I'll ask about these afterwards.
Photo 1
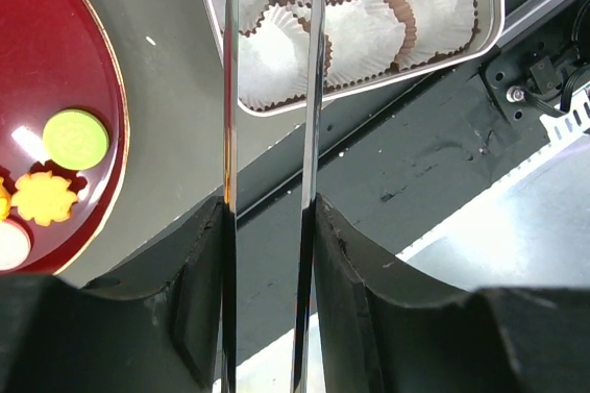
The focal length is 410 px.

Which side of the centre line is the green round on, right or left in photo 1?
left

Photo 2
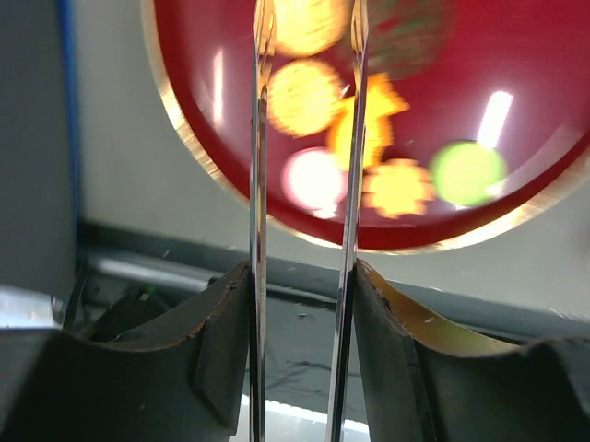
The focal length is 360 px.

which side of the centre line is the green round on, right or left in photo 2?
right

